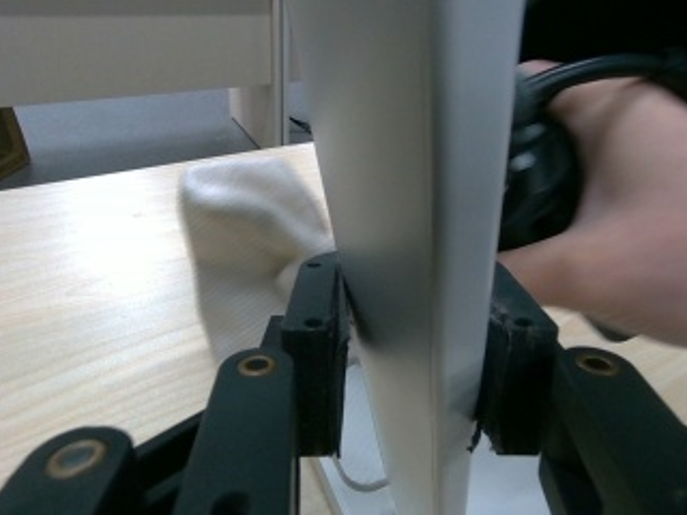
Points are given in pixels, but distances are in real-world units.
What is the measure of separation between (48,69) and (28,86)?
0.07m

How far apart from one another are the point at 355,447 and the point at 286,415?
0.576ft

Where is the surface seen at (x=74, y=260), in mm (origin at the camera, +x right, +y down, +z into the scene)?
(-198, 2, 349)

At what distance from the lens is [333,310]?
0.282 ft

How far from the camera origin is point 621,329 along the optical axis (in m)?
0.14

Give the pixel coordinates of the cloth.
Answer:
(250, 243)

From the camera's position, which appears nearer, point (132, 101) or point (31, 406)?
point (31, 406)

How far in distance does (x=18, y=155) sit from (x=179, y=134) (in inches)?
23.54

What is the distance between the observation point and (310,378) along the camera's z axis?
0.08m

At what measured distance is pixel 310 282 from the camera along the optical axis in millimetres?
94

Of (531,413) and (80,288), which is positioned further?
(80,288)

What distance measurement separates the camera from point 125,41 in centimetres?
138.6

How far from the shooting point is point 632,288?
0.13m

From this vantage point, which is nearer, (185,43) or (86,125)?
(185,43)

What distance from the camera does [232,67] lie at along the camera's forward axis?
5.152ft

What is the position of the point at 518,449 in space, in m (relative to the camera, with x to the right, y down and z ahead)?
(0.030, 0.033, 0.079)

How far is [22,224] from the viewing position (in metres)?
0.38

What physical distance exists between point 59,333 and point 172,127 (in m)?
2.00
